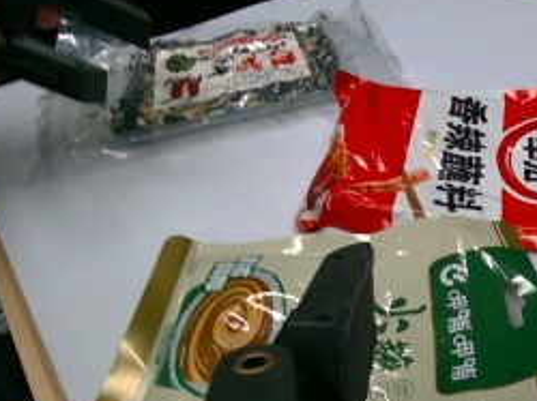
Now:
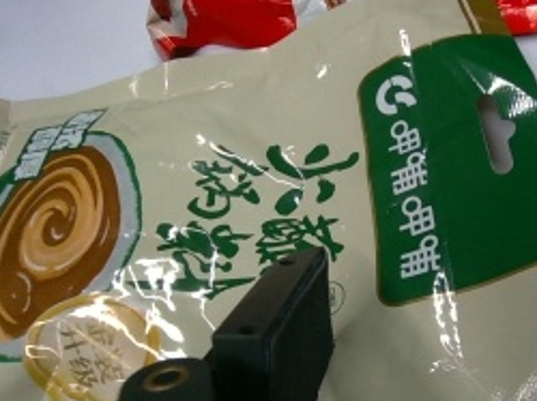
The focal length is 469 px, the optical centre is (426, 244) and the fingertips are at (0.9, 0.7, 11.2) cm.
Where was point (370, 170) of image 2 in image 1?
[433, 316]
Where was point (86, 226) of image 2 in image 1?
[252, 324]
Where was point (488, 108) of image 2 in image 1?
[510, 290]
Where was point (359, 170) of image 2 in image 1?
[426, 316]
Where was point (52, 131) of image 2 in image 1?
[229, 265]
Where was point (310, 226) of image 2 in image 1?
[391, 345]
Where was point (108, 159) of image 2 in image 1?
[269, 286]
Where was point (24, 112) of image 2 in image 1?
[208, 250]
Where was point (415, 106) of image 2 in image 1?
[465, 282]
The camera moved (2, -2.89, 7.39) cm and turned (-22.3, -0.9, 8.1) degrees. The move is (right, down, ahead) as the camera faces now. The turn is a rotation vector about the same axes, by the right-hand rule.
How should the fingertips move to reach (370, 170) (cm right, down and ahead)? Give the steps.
In image 1: (433, 316)
Lens distortion: small
Without the rotation = (433, 316) rotated by (22.3, 0.9, -8.1) degrees = (438, 129)
Disparity in x = 438 − 370 = 68 px
Pixels from centre = 438 − 426 = 12 px
Depth = (focal length × move right − pixels from centre × move ahead) ÷ disparity = (469 × 2 − 12 × 7.39) ÷ 68 = (938 − 88.68) ÷ 68 = 849.32 ÷ 68 = 12.5 cm
Right of the camera = (x − centre x) × depth ÷ focal length = (370 − 426) × 12.5 ÷ 469 = -1.5 cm
Down from the camera = (y − centre y) × depth ÷ focal length = (170 − 244) × 12.5 ÷ 469 = -2.0 cm
From the fingertips = (right, down, depth) − fingertips = (-1.5, -2.0, 12.5) − (0.9, 0.7, 11.2) = (-2.4, -2.7, 1.3) cm
Between the fingers? no
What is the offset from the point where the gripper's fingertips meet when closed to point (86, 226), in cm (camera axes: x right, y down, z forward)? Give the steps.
In image 1: (252, 324)
Lens distortion: small
Without the rotation = (252, 324) rotated by (22.3, 0.9, -8.1) degrees = (260, 163)
Disparity in x = 260 − 86 = 174 px
Pixels from centre = 260 − 426 = -166 px
Depth = (focal length × move right − pixels from centre × move ahead) ÷ disparity = (469 × 2 − (-166) × 7.39) ÷ 174 = (938 − (-1226.74)) ÷ 174 = 2164.74 ÷ 174 = 12.4 cm
Right of the camera = (x − centre x) × depth ÷ focal length = (86 − 426) × 12.4 ÷ 469 = -9.0 cm
Down from the camera = (y − centre y) × depth ÷ focal length = (226 − 244) × 12.4 ÷ 469 = -0.5 cm
From the fingertips = (right, down, depth) − fingertips = (-9.0, -0.5, 12.4) − (0.9, 0.7, 11.2) = (-9.9, -1.2, 1.2) cm
Between the fingers? no
